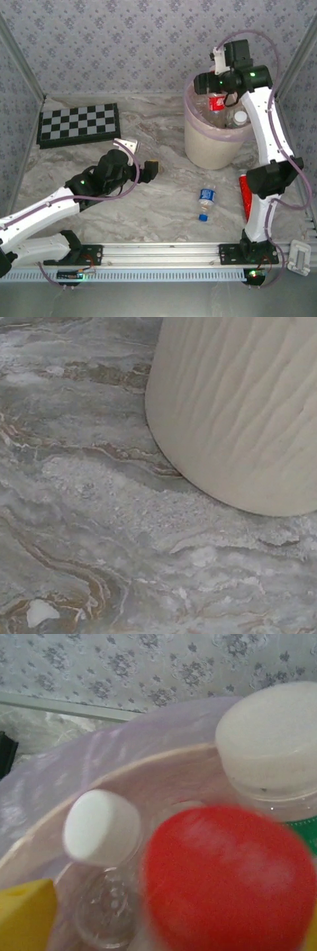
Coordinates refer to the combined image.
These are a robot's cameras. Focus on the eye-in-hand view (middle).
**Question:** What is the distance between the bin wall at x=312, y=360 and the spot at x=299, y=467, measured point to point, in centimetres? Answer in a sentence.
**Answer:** In the real scene, the bin wall at x=312, y=360 and the spot at x=299, y=467 are separated by 10 cm, point to point.

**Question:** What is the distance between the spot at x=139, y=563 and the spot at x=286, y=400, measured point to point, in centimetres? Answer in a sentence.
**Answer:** In the real scene, the spot at x=139, y=563 and the spot at x=286, y=400 are separated by 16 cm, point to point.

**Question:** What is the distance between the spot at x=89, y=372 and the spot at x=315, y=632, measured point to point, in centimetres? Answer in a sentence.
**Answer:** In the real scene, the spot at x=89, y=372 and the spot at x=315, y=632 are separated by 31 cm, point to point.

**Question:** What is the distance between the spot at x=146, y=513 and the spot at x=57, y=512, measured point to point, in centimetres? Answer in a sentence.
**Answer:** In the real scene, the spot at x=146, y=513 and the spot at x=57, y=512 are separated by 7 cm, point to point.

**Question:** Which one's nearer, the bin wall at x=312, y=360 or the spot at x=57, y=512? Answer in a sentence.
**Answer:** Of the bin wall at x=312, y=360 and the spot at x=57, y=512, the camera is closer to the bin wall at x=312, y=360.

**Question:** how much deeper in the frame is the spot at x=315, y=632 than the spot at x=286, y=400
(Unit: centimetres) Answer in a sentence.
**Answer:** With the spot at x=286, y=400 set to zero depth, the spot at x=315, y=632 sits at 7 cm.

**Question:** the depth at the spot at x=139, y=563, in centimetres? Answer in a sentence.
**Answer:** Along the camera's viewing axis, the spot at x=139, y=563 is 33 cm out.

